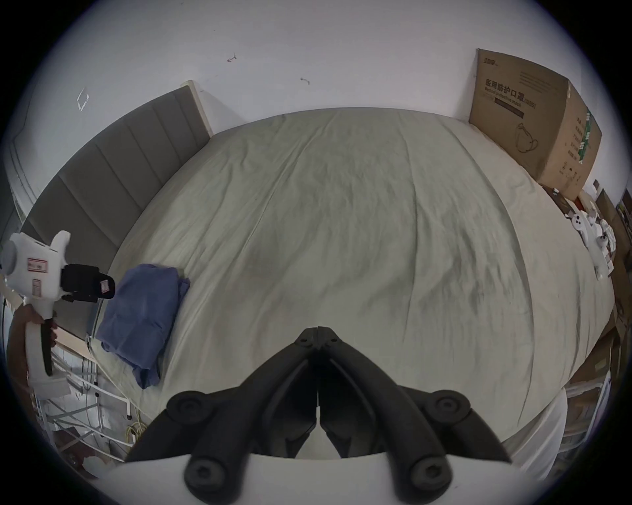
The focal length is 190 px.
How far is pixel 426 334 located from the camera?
175 millimetres

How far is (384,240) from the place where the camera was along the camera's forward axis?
0.26 m

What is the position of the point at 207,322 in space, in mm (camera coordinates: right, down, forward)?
(-148, 95, 217)

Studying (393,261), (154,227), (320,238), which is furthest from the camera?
(154,227)

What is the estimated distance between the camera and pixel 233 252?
0.921 ft

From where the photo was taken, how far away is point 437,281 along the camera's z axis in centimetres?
20.8

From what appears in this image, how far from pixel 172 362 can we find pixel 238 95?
3.643 ft

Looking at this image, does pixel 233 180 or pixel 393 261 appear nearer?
pixel 393 261

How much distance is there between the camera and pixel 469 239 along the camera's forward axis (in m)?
0.23

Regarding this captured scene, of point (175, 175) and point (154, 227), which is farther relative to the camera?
point (175, 175)

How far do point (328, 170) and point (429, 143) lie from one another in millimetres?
354

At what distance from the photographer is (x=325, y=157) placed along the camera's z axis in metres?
0.41

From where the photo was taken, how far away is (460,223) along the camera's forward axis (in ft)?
0.83

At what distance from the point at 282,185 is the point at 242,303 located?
24.7 centimetres

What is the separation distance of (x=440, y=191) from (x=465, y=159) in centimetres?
24.2

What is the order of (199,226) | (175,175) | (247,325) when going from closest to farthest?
(247,325) < (199,226) < (175,175)

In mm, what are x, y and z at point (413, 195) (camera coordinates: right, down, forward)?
(179, -105, 302)

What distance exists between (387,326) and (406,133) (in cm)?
59.1

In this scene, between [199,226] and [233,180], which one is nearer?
[199,226]

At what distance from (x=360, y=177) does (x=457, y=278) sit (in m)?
0.26

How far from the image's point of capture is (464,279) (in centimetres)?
20.1

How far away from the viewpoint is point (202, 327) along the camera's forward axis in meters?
0.21

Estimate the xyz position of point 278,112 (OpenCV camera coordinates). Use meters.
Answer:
(-0.194, -0.726, 0.781)
